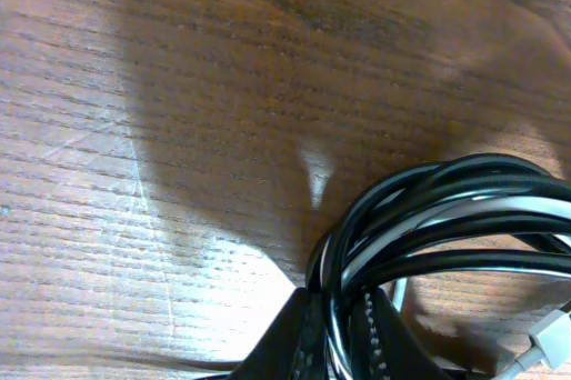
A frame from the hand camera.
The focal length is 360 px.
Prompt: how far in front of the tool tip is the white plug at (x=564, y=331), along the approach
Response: 0.8 centimetres.

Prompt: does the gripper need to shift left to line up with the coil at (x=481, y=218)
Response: No.

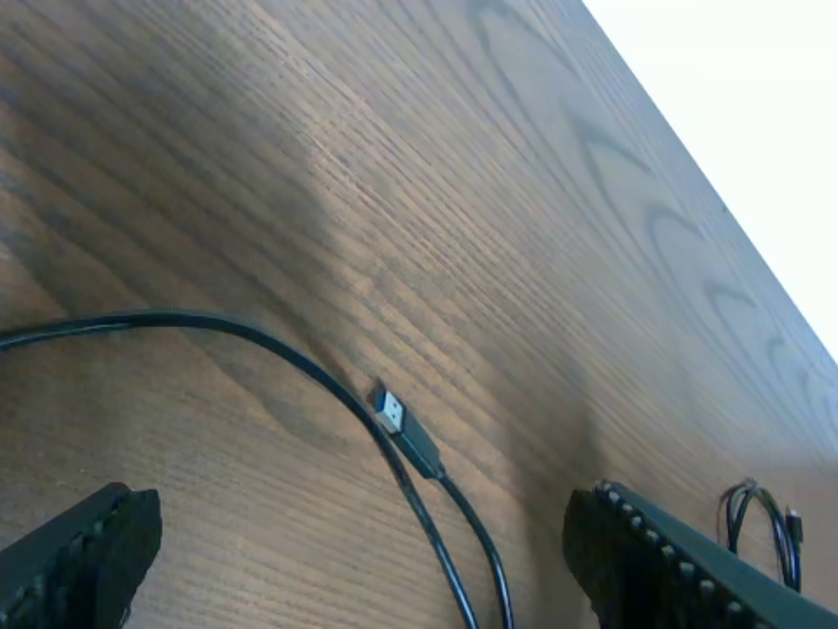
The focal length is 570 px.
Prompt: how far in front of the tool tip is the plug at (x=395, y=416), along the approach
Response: 10.9 centimetres.

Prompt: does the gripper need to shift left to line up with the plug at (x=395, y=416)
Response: No.

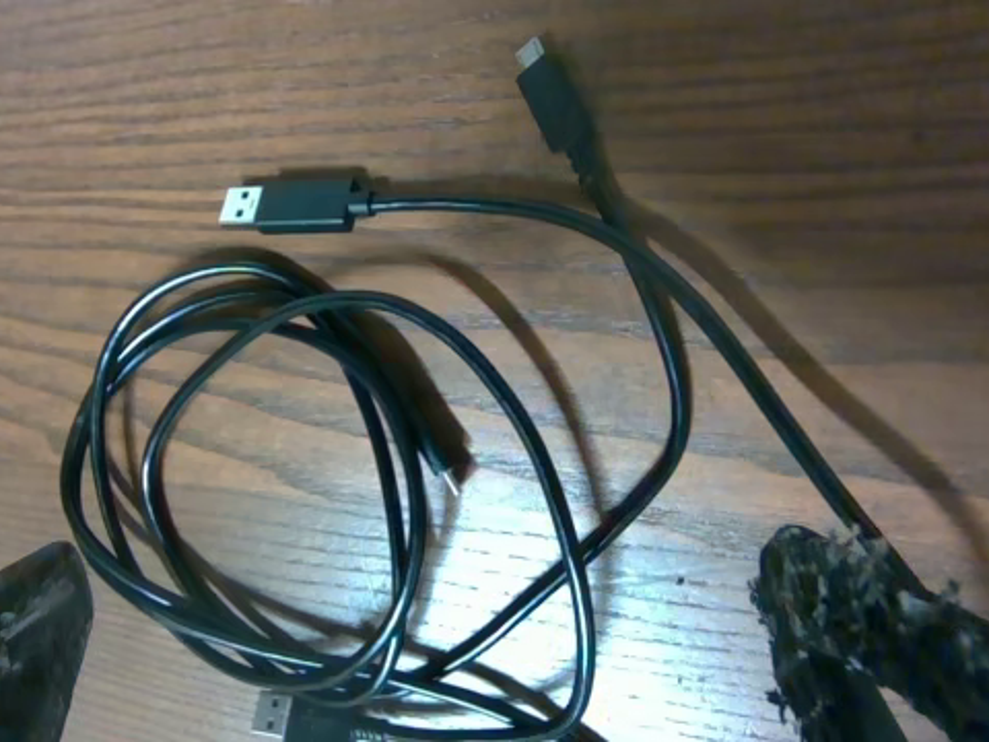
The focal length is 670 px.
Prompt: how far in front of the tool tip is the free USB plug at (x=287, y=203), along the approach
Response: 11.0 centimetres.

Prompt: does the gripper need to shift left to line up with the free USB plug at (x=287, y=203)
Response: Yes.

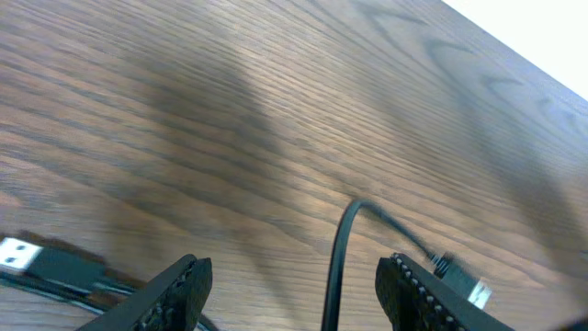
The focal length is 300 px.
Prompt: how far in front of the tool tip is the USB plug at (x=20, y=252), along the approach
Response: 2.6 centimetres.

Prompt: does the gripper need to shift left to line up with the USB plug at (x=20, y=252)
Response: Yes.

